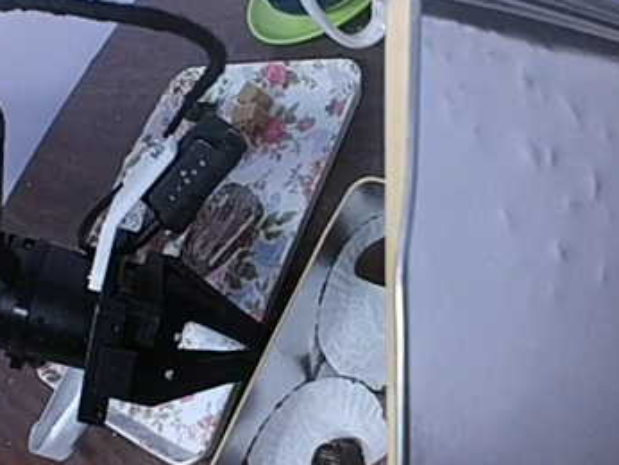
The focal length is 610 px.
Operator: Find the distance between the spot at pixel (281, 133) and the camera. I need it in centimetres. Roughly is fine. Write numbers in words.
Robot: forty-four centimetres
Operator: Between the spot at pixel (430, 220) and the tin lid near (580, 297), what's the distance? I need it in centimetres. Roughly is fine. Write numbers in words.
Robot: three centimetres
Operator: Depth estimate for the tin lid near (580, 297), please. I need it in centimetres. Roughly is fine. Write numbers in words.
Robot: ten centimetres
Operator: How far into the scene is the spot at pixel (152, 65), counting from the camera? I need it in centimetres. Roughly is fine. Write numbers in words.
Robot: sixty-one centimetres
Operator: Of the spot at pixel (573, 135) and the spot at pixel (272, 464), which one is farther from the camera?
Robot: the spot at pixel (272, 464)
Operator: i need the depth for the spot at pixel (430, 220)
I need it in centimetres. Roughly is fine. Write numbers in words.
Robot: nine centimetres
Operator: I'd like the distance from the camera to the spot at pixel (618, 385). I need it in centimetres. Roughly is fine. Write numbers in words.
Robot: ten centimetres
